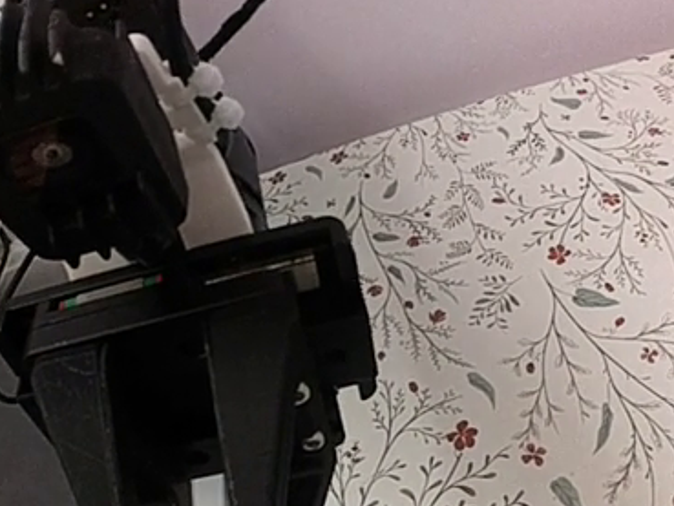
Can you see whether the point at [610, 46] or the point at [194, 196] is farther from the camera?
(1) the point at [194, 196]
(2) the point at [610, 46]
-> 2
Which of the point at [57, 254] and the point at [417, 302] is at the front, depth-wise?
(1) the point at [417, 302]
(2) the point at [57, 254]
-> 2
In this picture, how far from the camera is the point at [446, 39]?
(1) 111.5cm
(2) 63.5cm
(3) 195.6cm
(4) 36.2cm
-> 2
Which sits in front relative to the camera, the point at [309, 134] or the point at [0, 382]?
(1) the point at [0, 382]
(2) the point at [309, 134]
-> 1
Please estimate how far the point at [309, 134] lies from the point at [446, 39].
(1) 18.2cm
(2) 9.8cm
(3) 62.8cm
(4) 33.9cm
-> 1
